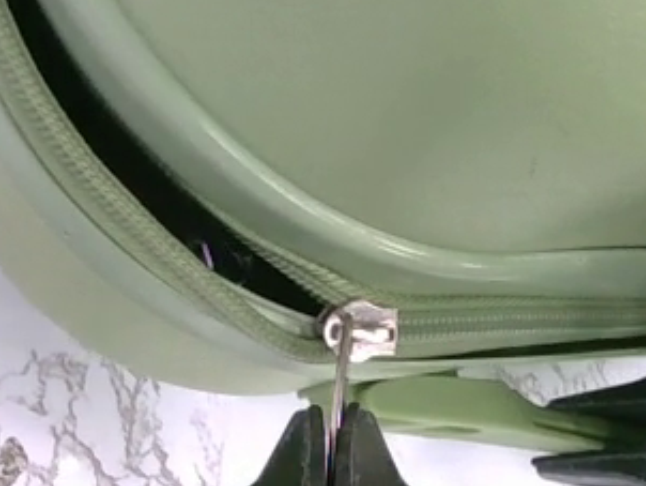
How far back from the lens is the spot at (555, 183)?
14.7 cm
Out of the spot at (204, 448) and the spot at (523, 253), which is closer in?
The spot at (523, 253)
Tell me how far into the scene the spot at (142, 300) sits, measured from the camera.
15.6 cm
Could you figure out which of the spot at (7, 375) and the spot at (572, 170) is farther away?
The spot at (7, 375)
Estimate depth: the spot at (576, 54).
12.9 cm
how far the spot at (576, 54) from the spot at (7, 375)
18.0 cm
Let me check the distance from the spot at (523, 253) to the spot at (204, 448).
14.0 cm
